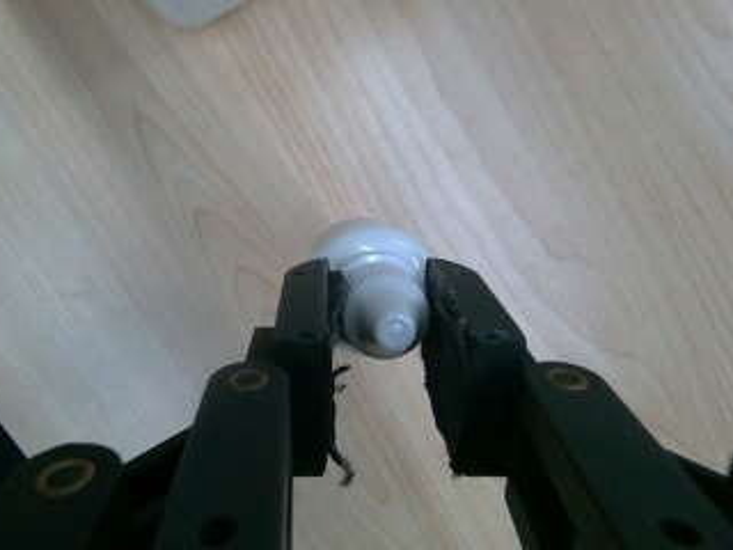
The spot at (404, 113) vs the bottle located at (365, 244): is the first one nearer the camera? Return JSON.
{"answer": false}

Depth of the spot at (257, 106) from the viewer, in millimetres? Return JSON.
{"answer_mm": 200}

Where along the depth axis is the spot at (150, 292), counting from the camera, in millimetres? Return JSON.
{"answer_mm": 207}

